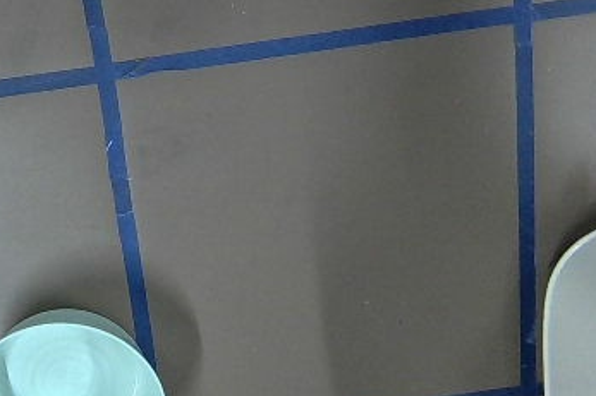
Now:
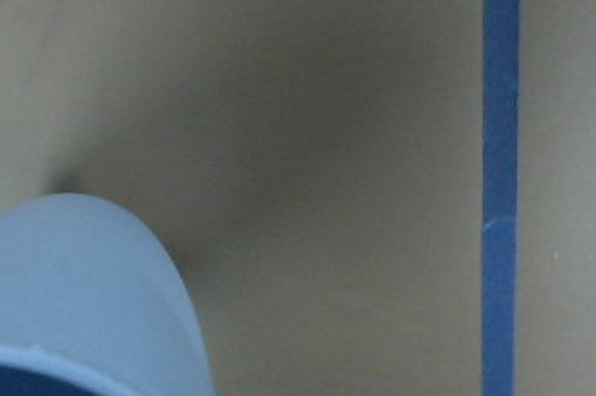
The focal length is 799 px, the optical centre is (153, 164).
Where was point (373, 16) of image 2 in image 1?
out of view
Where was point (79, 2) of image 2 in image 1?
out of view
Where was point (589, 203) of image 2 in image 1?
out of view
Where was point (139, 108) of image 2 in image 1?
out of view
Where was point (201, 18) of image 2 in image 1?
out of view
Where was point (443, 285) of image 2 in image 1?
out of view
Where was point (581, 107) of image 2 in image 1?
out of view
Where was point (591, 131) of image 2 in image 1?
out of view
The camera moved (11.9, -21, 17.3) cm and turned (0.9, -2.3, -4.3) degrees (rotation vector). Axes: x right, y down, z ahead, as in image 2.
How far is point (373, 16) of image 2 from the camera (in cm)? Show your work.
In image 1: out of view, so can't triangulate
Depth ≈ 22.1 cm
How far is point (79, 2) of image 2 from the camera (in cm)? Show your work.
In image 1: out of view, so can't triangulate
Depth ≈ 22.2 cm
